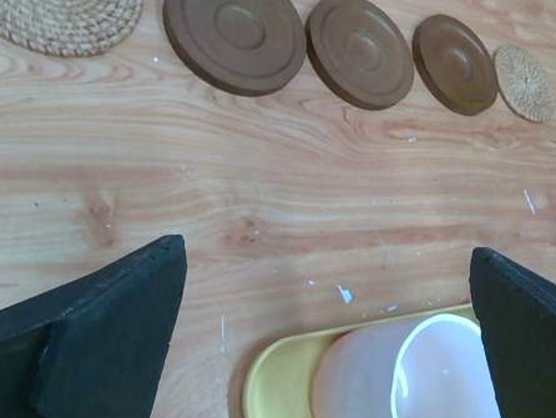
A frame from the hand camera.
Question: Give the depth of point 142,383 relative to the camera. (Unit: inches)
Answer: 4.8

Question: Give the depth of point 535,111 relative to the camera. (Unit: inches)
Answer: 20.4

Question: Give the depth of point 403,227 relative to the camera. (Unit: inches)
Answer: 15.2

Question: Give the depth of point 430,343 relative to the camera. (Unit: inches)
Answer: 11.3

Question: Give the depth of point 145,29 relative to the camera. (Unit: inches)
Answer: 13.2

